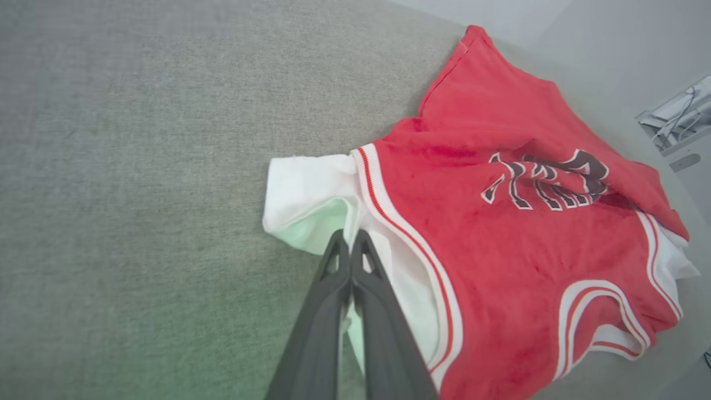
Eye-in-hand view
<question>Report the depth value at the spot at pixel column 53, row 276. [cm]</question>
<answer>10.0</answer>
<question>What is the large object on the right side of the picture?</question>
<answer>a red jersey with white trim</answer>
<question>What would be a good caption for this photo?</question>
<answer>A gripper reaches down to a red and white sports jersey lying on a grey surface.</answer>
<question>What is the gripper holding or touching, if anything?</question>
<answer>white fabric at the garment's edge</answer>
